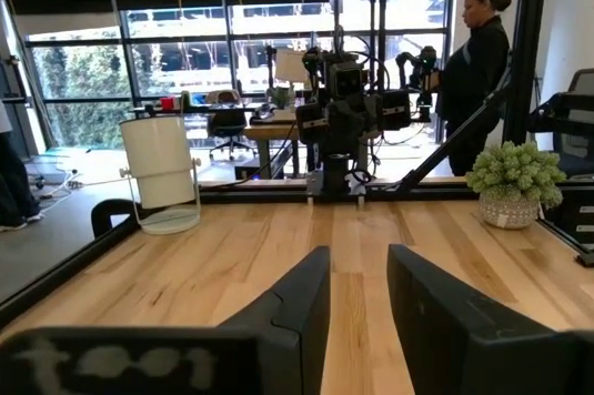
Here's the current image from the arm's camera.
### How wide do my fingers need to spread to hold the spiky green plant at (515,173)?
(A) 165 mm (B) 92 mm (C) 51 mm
B

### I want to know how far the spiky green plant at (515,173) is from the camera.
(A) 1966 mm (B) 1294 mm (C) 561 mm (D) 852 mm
C

